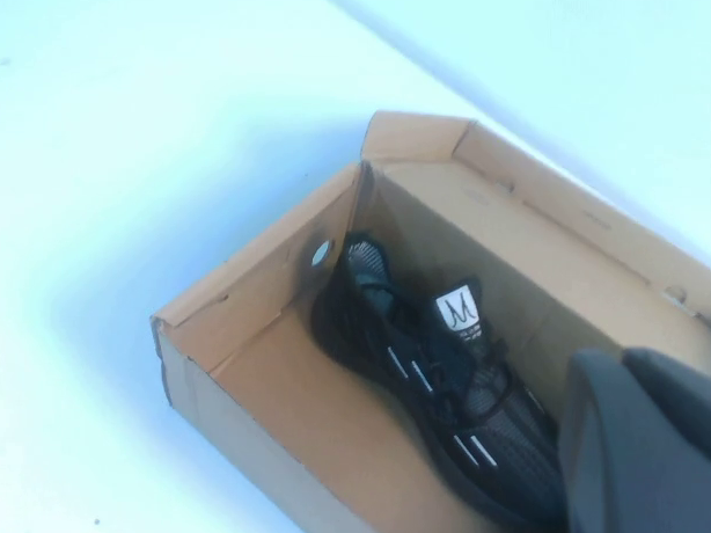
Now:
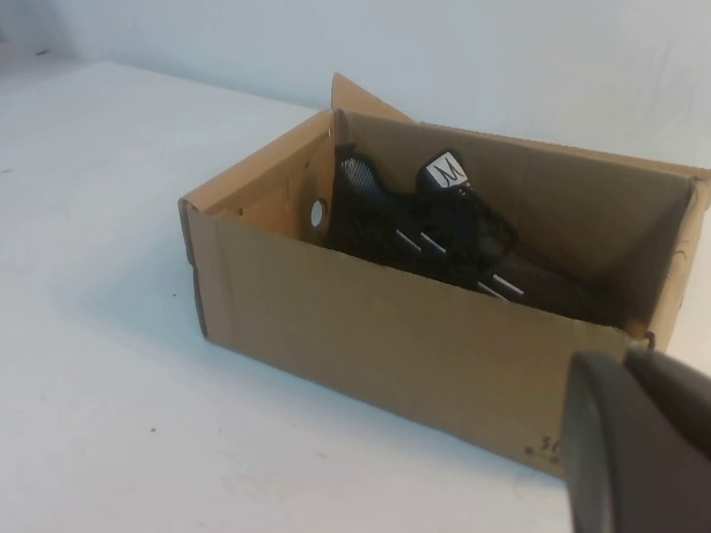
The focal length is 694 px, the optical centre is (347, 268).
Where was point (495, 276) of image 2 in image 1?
[473, 437]
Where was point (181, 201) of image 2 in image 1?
[153, 318]
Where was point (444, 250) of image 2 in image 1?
[430, 389]
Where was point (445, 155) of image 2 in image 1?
[461, 289]
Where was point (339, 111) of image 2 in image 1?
[367, 165]
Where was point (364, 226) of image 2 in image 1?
[358, 321]
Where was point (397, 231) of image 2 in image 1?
[389, 348]
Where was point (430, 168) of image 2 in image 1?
[440, 302]
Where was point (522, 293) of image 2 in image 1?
[495, 465]
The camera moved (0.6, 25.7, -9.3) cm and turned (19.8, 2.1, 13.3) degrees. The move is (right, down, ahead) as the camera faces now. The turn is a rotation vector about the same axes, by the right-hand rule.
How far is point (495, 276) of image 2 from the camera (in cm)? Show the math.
Same point in image 1: (473, 437)
Lens distortion: small
With the camera's turn undone = (473, 437) rotated by (-19.8, -2.1, -13.3) degrees = (535, 683)
Disparity in y = 683 - 276 = 407 px
Pixels from centre = 683 - 268 = 415 px
Depth = (focal length * move down - pixels from centre * move ahead) / disparity = (694 * 25.7 - 415 * (-9.3)) / 407 = (17835.8 - (-3859.5)) / 407 = 21695.3 / 407 = 53.3 cm
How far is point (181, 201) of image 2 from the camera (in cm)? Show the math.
Same point in image 1: (153, 318)
Lens distortion: small
With the camera's turn undone = (153, 318) rotated by (-19.8, -2.1, -13.3) degrees = (152, 630)
Disparity in y = 630 - 201 = 429 px
Pixels from centre = 630 - 268 = 362 px
Depth = (focal length * move down - pixels from centre * move ahead) / disparity = (694 * 25.7 - 362 * (-9.3)) / 429 = (17835.8 - (-3366.6)) / 429 = 21202.4 / 429 = 49.4 cm
